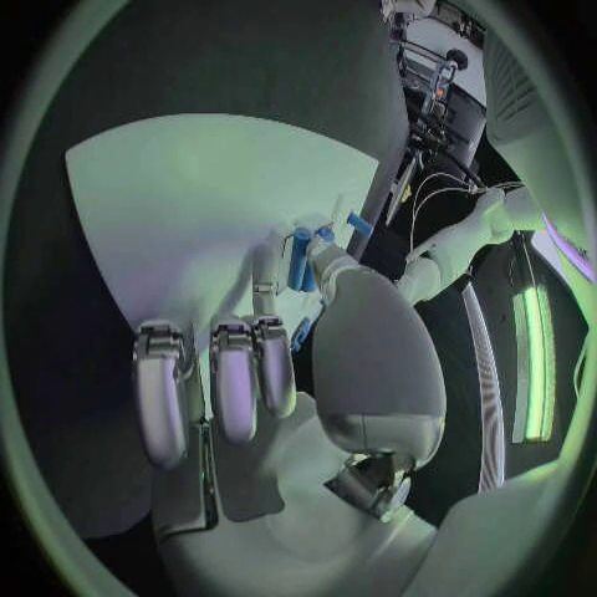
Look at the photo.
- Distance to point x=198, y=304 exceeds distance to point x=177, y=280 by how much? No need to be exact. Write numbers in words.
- two centimetres
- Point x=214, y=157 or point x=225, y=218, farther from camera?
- point x=225, y=218
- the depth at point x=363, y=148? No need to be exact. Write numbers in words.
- eighteen centimetres
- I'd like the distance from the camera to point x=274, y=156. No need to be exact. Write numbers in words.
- nine centimetres
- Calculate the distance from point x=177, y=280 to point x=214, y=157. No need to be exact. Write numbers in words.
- six centimetres
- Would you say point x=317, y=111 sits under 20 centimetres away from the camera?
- yep
